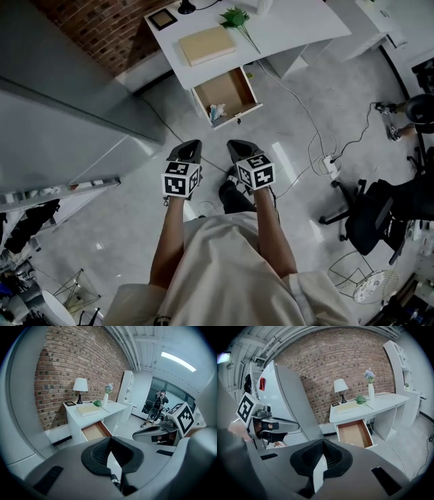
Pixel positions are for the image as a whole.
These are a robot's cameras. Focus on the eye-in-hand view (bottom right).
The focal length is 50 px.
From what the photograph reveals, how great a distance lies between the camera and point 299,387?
2.258ft

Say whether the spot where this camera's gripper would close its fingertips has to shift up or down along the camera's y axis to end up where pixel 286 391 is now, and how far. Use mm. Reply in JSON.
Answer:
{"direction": "up", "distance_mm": 275}

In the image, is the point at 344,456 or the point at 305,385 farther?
the point at 305,385

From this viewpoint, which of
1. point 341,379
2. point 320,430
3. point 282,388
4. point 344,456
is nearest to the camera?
point 344,456

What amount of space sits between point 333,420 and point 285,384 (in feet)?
1.987

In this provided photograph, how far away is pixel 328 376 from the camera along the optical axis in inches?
30.20

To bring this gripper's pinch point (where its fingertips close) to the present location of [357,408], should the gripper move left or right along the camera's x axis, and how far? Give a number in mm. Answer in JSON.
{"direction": "right", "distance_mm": 300}

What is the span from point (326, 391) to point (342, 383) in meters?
0.329

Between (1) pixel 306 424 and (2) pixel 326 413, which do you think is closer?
(1) pixel 306 424

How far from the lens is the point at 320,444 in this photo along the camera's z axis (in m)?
0.094

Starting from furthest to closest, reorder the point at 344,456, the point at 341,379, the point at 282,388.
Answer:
the point at 341,379 > the point at 282,388 > the point at 344,456

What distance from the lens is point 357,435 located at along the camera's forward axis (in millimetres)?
470

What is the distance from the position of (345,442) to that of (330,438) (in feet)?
2.357

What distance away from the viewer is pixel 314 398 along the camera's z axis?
942mm

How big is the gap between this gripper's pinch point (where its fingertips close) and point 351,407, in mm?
415

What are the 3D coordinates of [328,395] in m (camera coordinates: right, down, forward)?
(0.060, -0.320, 0.897)

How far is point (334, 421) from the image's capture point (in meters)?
0.410

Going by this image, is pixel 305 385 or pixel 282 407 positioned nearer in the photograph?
pixel 282 407

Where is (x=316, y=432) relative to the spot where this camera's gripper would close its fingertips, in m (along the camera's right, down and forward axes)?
(-0.146, 0.305, 0.774)

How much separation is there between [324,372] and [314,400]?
1.765ft

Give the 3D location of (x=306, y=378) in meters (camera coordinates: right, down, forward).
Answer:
(-0.337, -0.636, 0.808)

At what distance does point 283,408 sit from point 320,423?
837mm

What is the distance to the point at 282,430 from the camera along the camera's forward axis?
0.365ft

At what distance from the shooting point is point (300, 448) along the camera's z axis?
0.207ft

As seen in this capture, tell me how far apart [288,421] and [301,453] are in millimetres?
113

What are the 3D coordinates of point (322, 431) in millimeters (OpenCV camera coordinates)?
(-67, 447, 1192)

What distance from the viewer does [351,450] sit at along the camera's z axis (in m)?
0.060
